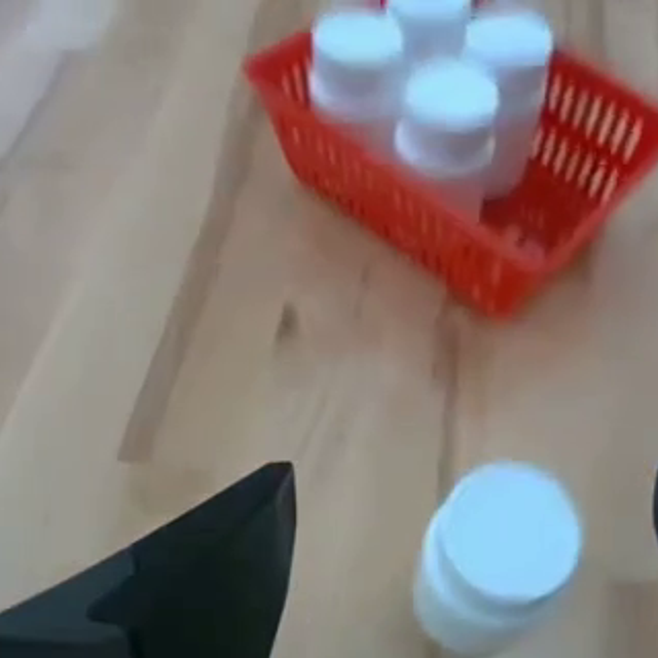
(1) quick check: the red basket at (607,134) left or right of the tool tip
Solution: right
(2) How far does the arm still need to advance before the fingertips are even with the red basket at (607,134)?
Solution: 21.1 centimeters
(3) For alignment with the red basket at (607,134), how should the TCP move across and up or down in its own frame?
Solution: right: 7.1 centimeters, then up: 5.6 centimeters
